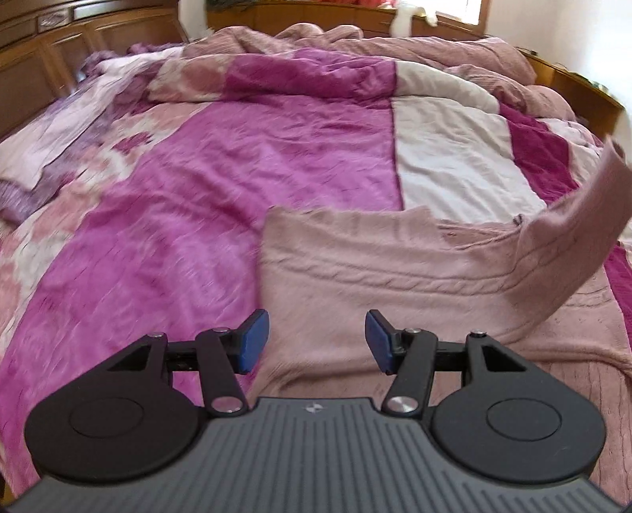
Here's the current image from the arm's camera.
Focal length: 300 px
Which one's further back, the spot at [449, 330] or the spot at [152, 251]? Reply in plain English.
From the camera's viewpoint, the farther of the spot at [449, 330] and the spot at [152, 251] is the spot at [152, 251].
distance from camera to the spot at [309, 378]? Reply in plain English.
The depth of the spot at [309, 378] is 21 cm.
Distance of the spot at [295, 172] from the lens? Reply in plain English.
The spot at [295, 172] sits 41 cm from the camera.
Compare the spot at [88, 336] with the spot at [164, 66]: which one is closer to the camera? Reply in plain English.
In this photo, of the spot at [88, 336] and the spot at [164, 66], the one closer to the camera is the spot at [88, 336].
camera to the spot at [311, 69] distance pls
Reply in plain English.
The distance between the camera and the spot at [311, 69] comes out to 55 cm.
